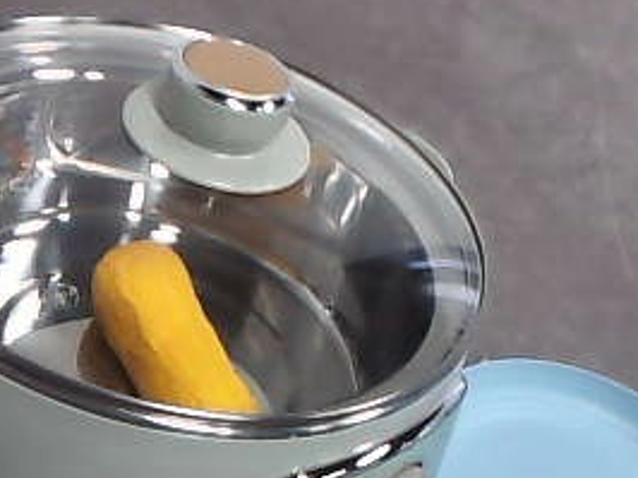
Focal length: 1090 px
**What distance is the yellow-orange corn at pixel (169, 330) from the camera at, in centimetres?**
44.3 centimetres

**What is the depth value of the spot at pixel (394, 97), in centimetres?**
83.0 centimetres

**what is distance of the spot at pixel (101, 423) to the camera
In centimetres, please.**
33.0 centimetres

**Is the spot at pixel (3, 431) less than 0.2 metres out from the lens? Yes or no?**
no

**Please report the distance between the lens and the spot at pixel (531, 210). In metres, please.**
0.761 metres

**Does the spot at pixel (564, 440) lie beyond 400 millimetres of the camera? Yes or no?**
yes

